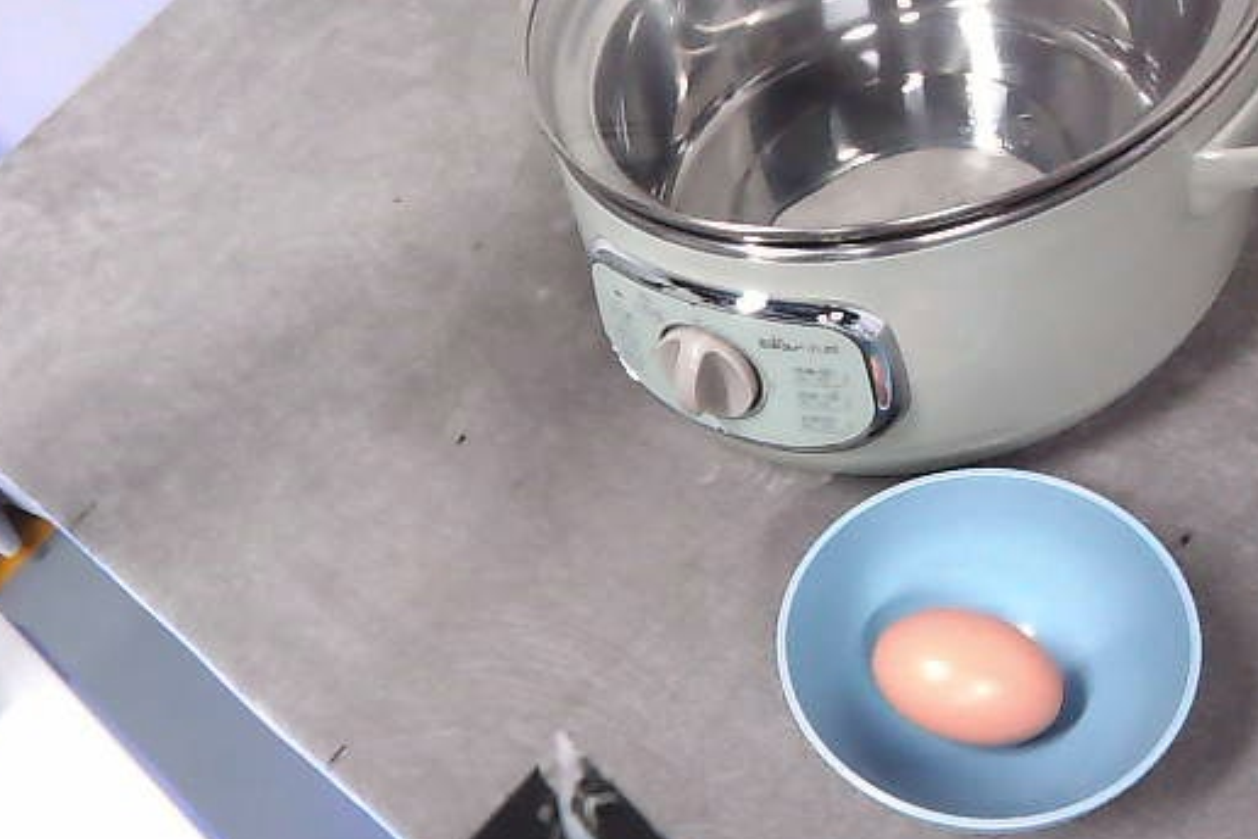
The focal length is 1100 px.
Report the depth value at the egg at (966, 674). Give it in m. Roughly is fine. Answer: roughly 0.35 m
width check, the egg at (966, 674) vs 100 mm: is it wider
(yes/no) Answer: no
